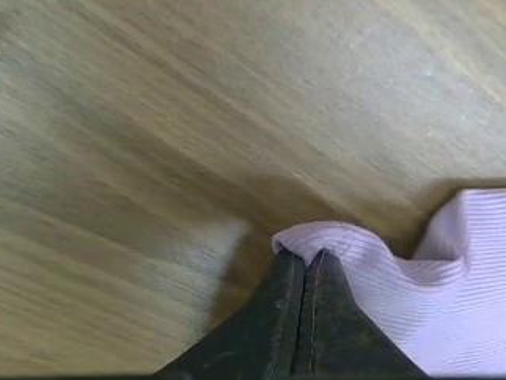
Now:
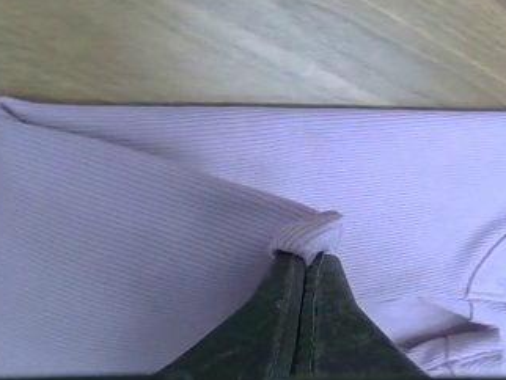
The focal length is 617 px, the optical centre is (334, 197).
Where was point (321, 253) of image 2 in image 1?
on the gripper
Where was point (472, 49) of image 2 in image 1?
out of view
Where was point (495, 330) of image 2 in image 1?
out of view
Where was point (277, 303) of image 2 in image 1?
on the gripper
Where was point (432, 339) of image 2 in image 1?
out of view
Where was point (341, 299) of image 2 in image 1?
on the gripper
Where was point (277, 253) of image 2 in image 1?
on the gripper
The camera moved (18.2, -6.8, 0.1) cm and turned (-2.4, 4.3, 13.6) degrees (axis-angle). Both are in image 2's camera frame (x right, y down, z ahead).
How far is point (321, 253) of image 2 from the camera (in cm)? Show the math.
Match in image 1: it moves with the camera, so can't triangulate
Depth ≈ 14.0 cm
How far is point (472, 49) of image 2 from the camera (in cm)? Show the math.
Match in image 1: out of view, so can't triangulate
Depth ≈ 25.1 cm
